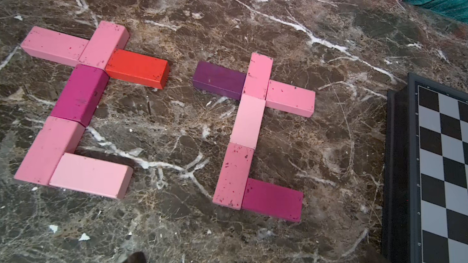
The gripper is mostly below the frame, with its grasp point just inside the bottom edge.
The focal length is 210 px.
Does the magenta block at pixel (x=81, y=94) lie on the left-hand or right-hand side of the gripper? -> Left
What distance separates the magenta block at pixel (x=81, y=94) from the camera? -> Approximately 8.7 inches
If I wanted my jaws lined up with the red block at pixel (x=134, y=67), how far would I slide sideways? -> 5.4 inches left
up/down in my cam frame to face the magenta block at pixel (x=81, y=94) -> Up
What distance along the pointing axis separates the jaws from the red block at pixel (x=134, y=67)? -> Approximately 7.3 inches
